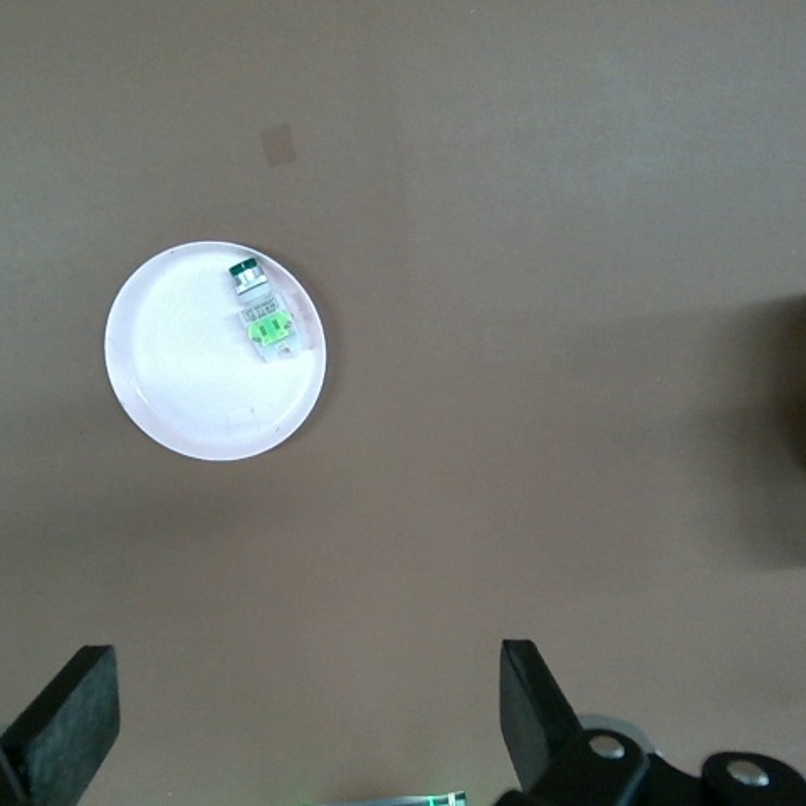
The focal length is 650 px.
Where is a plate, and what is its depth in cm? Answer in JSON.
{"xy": [190, 378], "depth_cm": 56.3}
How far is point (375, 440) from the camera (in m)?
0.579
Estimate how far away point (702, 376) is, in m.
0.568
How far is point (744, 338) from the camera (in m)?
0.561
